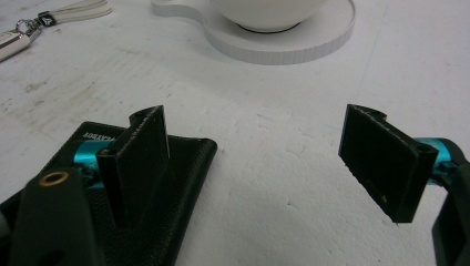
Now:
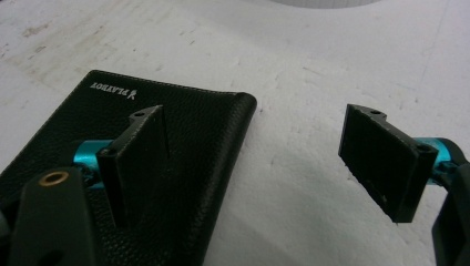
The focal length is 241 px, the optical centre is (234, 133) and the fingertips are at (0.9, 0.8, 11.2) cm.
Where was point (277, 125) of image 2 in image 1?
[235, 163]
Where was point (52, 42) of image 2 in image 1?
[50, 97]
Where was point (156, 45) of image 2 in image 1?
[139, 98]
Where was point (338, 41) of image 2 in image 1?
[286, 92]
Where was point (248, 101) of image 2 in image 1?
[210, 145]
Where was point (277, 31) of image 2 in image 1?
[238, 84]
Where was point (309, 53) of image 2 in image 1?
[263, 102]
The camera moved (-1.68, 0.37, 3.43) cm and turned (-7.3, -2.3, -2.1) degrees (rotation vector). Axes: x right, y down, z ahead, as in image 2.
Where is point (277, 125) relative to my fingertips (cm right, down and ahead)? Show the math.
Match in image 1: (235, 163)
Lens distortion: small
With the camera's turn undone = (235, 163) rotated by (7.3, 2.3, 2.1) degrees = (244, 132)
Shift in x = 244 - 277 = -33 px
Pixels from centre = 244 - 234 = 10 px
Depth = (focal length * move right - pixels from centre * move ahead) / shift = (241 * (-1.68) - 10 * 3.43) / (-33) = (-404.88 - 34.3) / (-33) = -439.18 / (-33) = 13.3 cm
Right of the camera = (x - centre x) * depth / focal length = (277 - 234) * 13.3 / 241 = 2.4 cm
Down from the camera = (y - centre y) * depth / focal length = (125 - 133) * 13.3 / 241 = -0.4 cm
From the fingertips = (right, down, depth) - fingertips = (2.4, -0.4, 13.3) - (0.9, 0.8, 11.2) = (1.5, -1.2, 2.1) cm
Between the fingers? no
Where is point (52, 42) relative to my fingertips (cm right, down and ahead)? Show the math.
Match in image 1: (50, 97)
Lens distortion: small
With the camera's turn undone = (50, 97) rotated by (7.3, 2.3, 2.1) degrees = (62, 60)
Shift in y = 60 - 42 = 18 px
Pixels from centre = 60 - 133 = -73 px
Depth = (focal length * move down - pixels from centre * move ahead) / shift = (241 * 0.37 - (-73) * 3.43) / 18 = (89.17 - (-250.39)) / 18 = 339.56 / 18 = 18.9 cm
Right of the camera = (x - centre x) * depth / focal length = (52 - 234) * 18.9 / 241 = -14.3 cm
Down from the camera = (y - centre y) * depth / focal length = (42 - 133) * 18.9 / 241 = -7.1 cm
From the fingertips = (right, down, depth) - fingertips = (-14.3, -7.1, 18.9) - (0.9, 0.8, 11.2) = (-15.2, -7.9, 7.7) cm
Between the fingers? no
